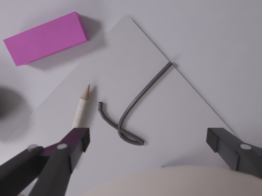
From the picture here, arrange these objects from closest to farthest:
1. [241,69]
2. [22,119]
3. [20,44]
[20,44]
[241,69]
[22,119]

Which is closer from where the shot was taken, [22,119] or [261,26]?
[261,26]

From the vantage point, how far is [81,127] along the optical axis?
26.1 cm

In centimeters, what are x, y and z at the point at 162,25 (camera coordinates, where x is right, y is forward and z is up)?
(4.0, 22.5, 9.1)

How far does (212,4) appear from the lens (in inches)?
8.55

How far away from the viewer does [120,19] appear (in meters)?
0.222

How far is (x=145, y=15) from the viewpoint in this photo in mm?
222

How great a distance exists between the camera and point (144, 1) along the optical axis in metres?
0.218

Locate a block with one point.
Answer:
[47,39]

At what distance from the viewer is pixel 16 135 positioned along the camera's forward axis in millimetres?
268

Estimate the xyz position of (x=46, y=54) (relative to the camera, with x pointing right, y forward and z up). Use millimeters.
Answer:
(-103, 217, 53)

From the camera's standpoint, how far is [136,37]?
22.7 cm

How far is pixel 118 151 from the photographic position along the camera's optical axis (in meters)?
0.271

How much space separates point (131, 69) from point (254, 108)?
0.593 feet

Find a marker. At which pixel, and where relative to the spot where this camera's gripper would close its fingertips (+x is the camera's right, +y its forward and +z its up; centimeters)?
(81, 108), offset (-7.8, 11.9, 1.0)

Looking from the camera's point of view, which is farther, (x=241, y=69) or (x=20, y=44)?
(x=241, y=69)

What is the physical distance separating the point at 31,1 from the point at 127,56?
136 mm

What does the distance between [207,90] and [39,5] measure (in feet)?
0.802

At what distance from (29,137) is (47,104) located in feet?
0.202
